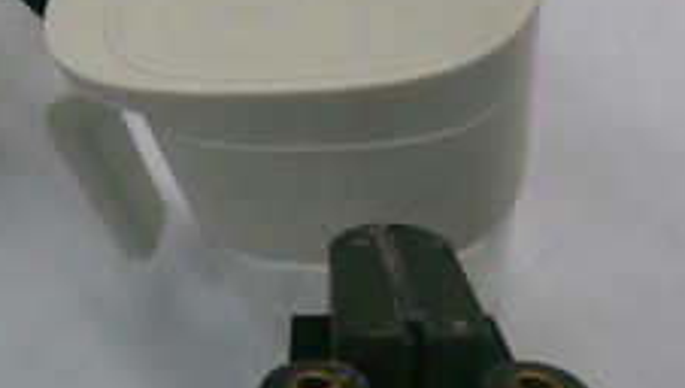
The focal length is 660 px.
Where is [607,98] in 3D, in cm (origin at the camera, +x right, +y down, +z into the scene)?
(9.4, -3.4, 23.9)

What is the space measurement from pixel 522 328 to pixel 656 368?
0.119 feet

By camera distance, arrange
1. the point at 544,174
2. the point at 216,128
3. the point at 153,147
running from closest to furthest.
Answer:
the point at 216,128, the point at 544,174, the point at 153,147

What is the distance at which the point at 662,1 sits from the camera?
0.876ft

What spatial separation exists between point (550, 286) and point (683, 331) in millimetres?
37

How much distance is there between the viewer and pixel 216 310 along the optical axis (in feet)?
0.683

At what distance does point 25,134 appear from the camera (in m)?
0.277

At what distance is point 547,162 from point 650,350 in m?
0.073

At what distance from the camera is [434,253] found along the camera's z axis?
10.2 centimetres

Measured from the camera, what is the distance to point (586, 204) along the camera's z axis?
0.212m

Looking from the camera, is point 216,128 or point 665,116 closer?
point 216,128

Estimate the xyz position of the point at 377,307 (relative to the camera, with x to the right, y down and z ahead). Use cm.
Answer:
(0.4, 1.5, 8.5)

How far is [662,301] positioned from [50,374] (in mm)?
187

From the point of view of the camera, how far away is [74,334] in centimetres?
21.1

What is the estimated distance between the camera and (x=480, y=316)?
8.3 centimetres

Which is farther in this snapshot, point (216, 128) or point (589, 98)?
point (589, 98)

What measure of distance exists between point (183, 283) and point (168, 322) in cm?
1.5

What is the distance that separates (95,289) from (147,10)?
127 millimetres

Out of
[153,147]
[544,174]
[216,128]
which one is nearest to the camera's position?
[216,128]

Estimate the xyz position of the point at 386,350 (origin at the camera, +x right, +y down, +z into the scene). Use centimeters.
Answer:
(0.5, 1.9, 7.8)

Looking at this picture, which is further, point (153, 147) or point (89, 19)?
point (153, 147)

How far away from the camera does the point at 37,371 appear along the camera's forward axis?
0.205 m

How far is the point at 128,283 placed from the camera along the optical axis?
22.1 centimetres
